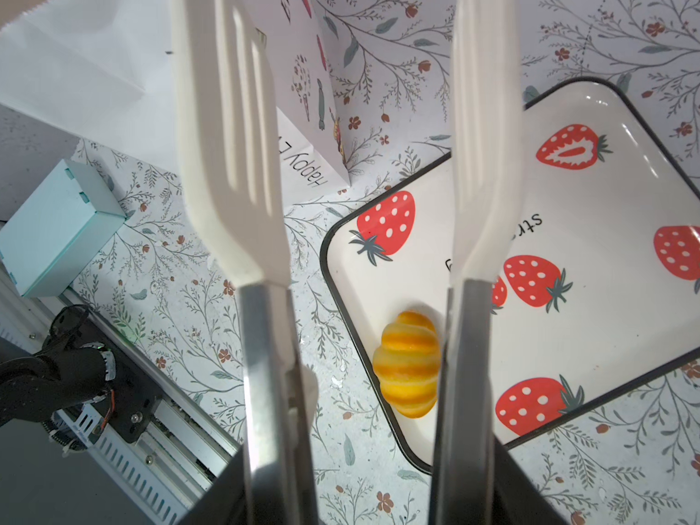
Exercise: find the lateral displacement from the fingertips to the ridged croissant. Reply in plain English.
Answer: Probably 3.5 cm right.
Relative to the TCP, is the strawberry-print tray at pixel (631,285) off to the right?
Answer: yes
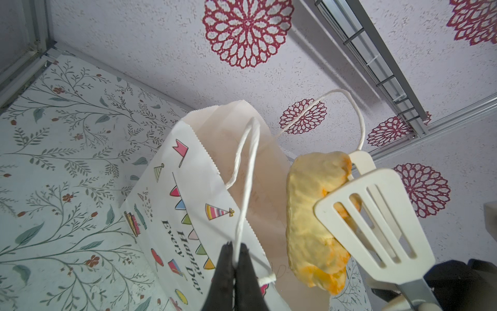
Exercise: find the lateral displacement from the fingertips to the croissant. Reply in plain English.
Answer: Probably 6.8 cm right.
